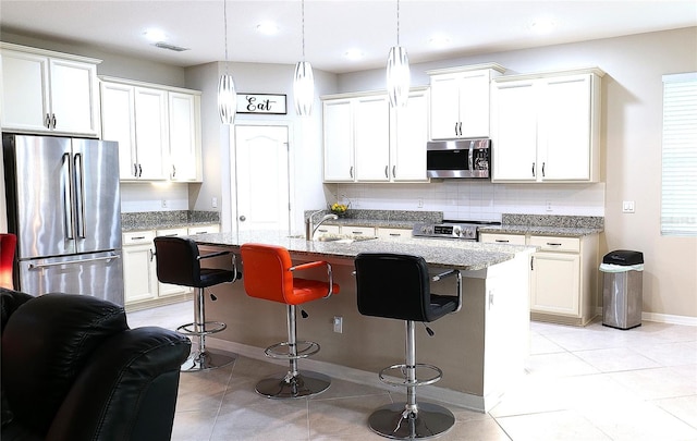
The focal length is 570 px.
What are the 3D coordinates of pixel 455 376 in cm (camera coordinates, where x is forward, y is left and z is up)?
(350, -66, -96)

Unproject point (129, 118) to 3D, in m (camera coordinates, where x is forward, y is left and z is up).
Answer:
(6.20, 2.40, 1.12)

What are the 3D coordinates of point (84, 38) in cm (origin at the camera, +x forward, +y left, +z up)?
(562, 262, 180)

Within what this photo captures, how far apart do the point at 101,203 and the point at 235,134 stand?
1.88m

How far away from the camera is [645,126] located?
5484 millimetres

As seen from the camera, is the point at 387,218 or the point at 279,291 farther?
the point at 387,218

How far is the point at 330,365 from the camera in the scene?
4.05 meters

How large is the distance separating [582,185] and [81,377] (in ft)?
17.0

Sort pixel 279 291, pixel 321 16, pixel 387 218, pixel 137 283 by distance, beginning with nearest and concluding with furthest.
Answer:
pixel 279 291 → pixel 321 16 → pixel 137 283 → pixel 387 218

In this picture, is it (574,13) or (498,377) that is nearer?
(498,377)

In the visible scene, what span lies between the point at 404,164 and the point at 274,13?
2.49 meters

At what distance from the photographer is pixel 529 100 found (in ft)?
18.7

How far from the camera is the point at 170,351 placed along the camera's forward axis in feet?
6.25

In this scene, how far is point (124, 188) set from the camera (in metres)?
6.52

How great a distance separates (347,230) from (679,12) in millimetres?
3968

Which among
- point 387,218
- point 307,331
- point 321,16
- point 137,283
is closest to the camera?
point 307,331

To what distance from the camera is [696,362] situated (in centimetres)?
427

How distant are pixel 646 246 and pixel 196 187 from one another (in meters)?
5.11

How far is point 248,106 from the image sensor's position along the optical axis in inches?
268

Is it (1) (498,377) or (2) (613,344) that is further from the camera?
(2) (613,344)

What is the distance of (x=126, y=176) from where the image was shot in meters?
6.25

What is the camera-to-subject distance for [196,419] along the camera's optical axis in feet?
11.0

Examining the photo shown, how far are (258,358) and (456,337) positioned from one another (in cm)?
173
